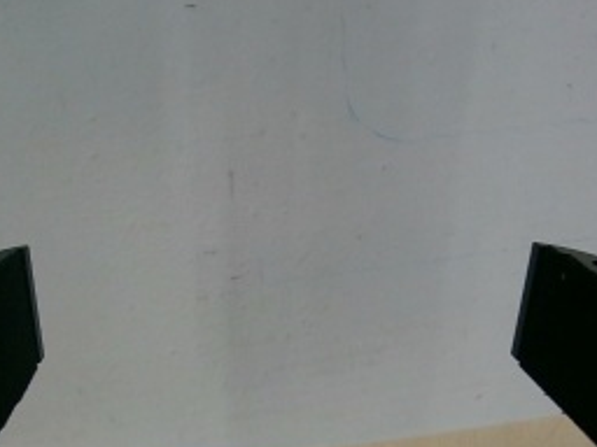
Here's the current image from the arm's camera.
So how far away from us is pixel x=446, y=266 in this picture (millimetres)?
314
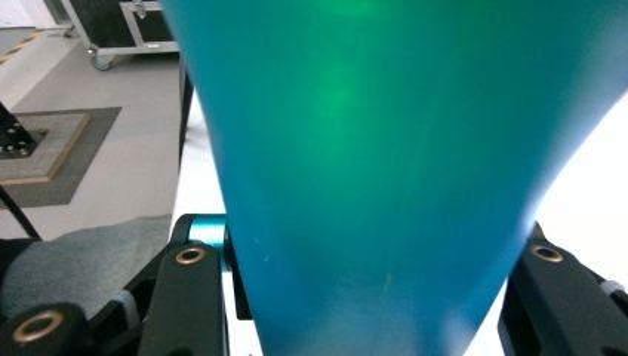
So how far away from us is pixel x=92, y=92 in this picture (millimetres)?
1764
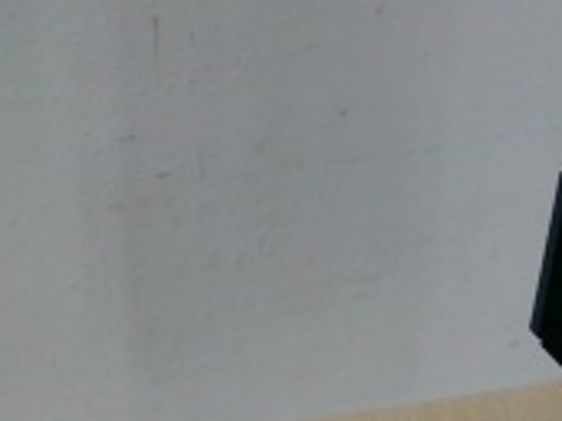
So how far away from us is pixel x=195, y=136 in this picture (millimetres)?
270
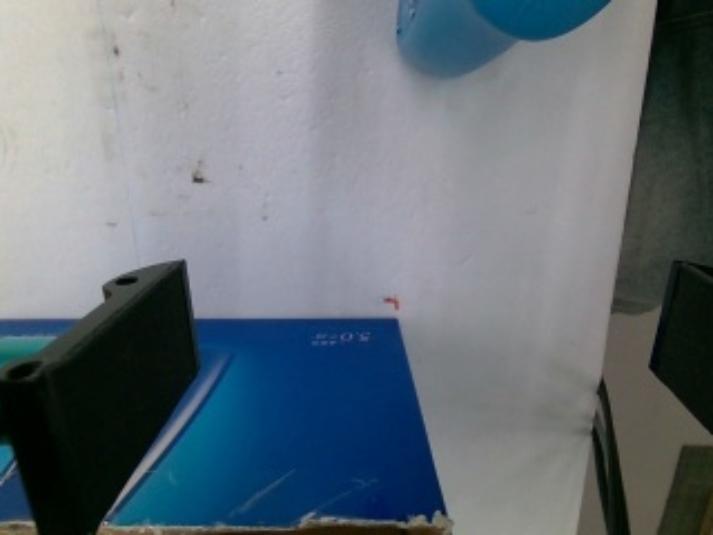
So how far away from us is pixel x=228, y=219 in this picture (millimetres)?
286
